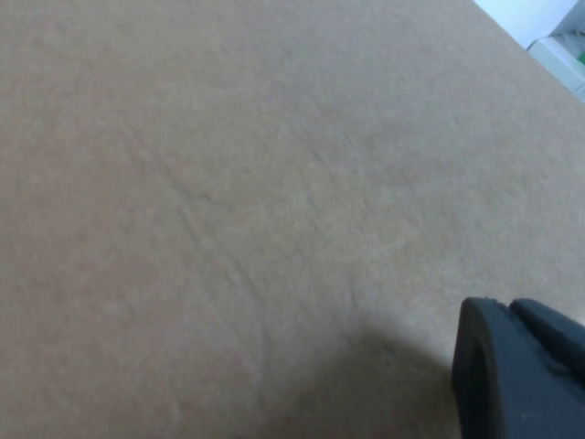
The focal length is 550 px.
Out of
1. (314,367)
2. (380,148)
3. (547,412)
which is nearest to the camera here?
(547,412)

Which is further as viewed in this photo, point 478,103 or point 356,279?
point 478,103

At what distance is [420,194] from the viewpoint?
0.155m

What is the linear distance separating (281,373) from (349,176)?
0.198 ft

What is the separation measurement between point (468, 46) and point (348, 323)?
0.145 meters

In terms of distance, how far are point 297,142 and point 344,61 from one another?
0.153ft

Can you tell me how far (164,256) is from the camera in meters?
0.116

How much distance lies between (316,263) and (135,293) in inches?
1.62

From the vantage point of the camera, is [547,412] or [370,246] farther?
[370,246]

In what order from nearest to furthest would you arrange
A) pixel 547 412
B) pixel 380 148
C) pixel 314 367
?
pixel 547 412 < pixel 314 367 < pixel 380 148

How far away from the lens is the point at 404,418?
11.3 cm

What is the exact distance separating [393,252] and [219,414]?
60mm

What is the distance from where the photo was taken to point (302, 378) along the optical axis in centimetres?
11.1

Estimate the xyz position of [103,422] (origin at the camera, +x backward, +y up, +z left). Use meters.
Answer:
(-0.095, -0.034, 0.032)

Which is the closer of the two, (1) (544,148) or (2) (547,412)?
(2) (547,412)

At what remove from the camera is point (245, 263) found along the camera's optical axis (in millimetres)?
122

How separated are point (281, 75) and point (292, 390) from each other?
0.095 metres

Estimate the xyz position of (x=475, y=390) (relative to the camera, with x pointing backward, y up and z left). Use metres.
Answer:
(-0.102, -0.030, -0.033)

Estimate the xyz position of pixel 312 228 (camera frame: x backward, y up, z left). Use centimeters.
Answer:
(-13.4, -0.1, -0.4)

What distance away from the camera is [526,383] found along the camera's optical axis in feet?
0.273

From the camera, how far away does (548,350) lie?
9.5 centimetres

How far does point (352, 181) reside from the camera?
5.85 inches

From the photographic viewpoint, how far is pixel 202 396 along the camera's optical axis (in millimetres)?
103
